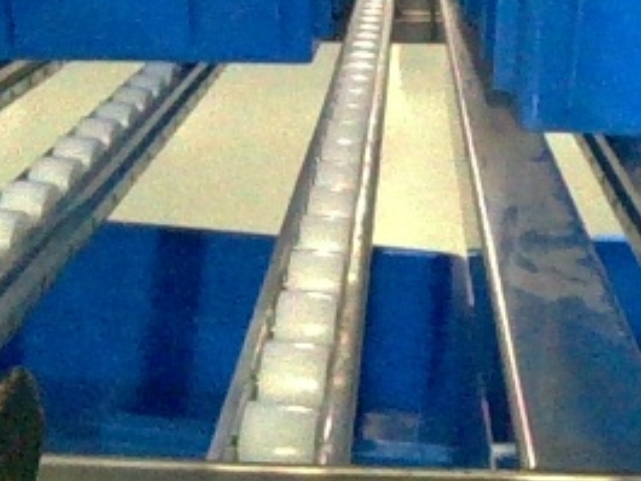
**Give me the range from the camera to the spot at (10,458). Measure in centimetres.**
Roughly 9 cm from the viewpoint.

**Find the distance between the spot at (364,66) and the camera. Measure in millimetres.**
About 708 mm from the camera.

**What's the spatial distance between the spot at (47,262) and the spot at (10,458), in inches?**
15 in or so.

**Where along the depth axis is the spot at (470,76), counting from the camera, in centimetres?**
The spot at (470,76) sits about 57 cm away.

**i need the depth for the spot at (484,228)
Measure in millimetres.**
Somewhere near 367 mm.

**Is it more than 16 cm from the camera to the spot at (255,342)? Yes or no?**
Yes

